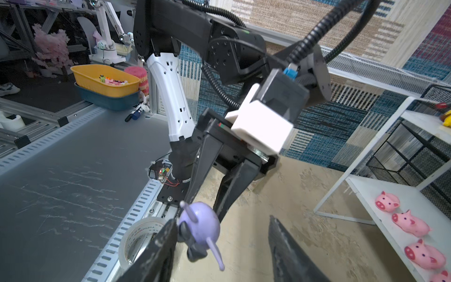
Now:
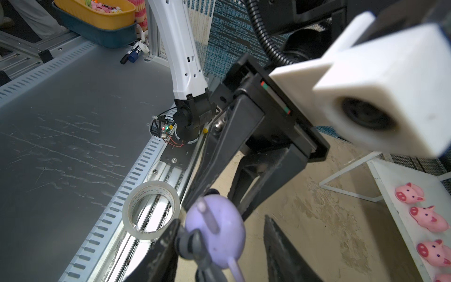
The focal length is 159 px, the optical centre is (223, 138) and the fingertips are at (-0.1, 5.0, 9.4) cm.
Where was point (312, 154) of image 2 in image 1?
[264, 164]
